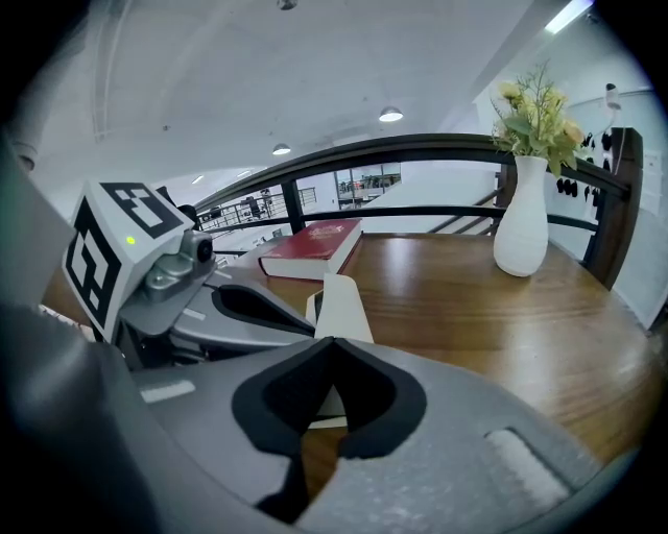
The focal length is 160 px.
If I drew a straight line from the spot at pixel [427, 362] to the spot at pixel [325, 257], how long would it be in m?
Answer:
0.215
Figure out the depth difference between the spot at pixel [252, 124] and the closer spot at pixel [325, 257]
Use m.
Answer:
2.642
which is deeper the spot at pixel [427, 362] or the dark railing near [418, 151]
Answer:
dark railing near [418, 151]
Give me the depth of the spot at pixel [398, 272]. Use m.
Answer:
0.273
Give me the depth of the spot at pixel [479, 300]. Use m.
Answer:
0.172
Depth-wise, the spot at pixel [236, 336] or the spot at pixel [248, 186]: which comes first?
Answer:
spot at pixel [236, 336]
